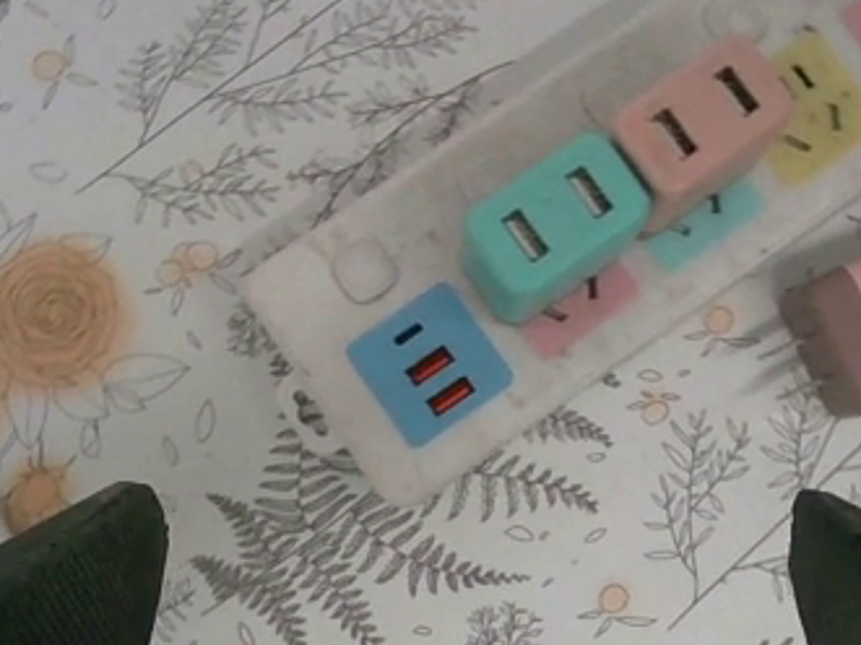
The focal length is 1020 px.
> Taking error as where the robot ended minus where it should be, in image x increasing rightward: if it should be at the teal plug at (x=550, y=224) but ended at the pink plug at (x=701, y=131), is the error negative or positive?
positive
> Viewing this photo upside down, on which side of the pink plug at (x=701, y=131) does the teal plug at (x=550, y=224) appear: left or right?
right
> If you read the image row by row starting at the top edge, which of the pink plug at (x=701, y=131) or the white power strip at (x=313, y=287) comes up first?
the pink plug
